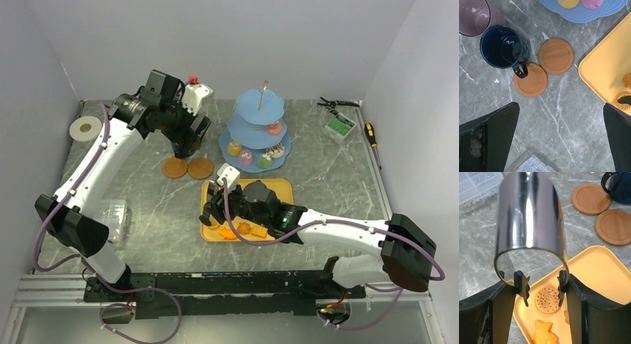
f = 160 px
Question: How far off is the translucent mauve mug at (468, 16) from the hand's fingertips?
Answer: 35.3 centimeters

